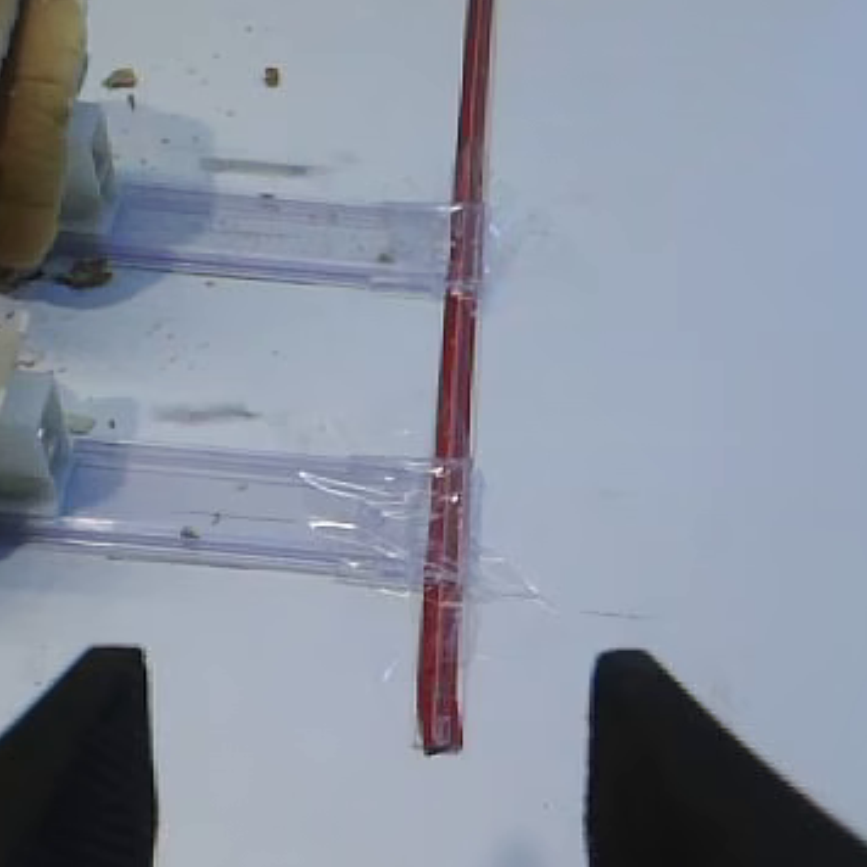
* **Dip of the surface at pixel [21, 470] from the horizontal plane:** 88°
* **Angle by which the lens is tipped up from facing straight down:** 36°
